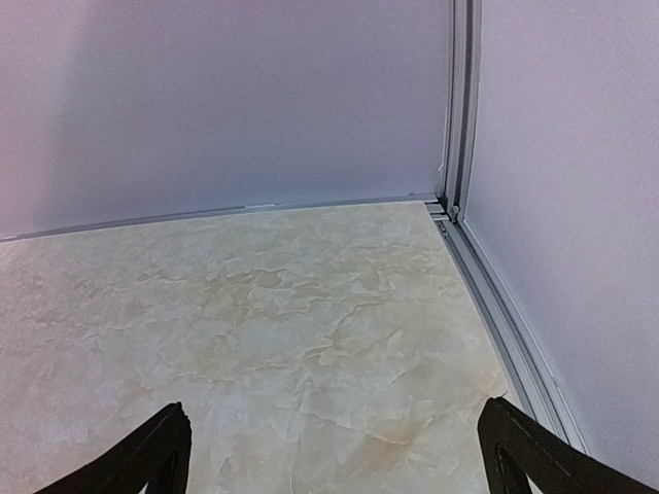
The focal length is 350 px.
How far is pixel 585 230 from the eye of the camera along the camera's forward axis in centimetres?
21.3

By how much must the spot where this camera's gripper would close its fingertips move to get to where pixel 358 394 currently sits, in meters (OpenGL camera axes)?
(0.018, -0.050, -0.133)

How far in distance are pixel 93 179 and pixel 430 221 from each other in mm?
482

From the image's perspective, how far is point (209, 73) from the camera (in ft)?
1.233

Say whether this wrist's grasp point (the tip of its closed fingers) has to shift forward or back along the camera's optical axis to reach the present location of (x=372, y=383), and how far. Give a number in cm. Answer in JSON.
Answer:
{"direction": "forward", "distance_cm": 14.0}

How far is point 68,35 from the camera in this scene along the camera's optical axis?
0.316 meters

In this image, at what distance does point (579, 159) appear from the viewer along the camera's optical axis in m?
0.212

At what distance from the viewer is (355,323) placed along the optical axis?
281mm

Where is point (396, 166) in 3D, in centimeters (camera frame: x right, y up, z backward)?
(8.9, 10.7, -46.1)

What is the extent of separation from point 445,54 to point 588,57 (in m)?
0.228

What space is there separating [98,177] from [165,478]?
1.641 ft

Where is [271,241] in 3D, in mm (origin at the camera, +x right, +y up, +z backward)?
(-66, 5, -386)

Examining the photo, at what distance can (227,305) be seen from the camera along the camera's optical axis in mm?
307

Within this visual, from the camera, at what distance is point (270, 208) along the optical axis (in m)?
0.484

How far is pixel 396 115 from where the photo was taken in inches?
16.55

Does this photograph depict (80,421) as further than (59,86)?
No

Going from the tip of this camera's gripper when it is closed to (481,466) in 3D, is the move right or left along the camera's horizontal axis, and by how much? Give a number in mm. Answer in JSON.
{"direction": "right", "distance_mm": 91}

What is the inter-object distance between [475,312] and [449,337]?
1.53 inches

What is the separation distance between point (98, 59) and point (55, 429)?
1.397ft

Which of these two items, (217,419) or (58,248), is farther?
(58,248)

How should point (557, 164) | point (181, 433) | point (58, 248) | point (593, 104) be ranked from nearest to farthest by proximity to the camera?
point (181, 433) → point (593, 104) → point (557, 164) → point (58, 248)

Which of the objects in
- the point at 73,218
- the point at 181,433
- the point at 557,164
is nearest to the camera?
the point at 181,433

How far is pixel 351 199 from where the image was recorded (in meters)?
0.487

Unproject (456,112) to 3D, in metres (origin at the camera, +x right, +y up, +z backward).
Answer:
(0.160, 0.169, -0.407)

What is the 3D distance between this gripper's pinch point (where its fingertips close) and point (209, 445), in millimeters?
153

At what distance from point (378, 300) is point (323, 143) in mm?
230

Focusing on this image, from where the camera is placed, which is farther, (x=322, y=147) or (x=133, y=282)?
(x=322, y=147)
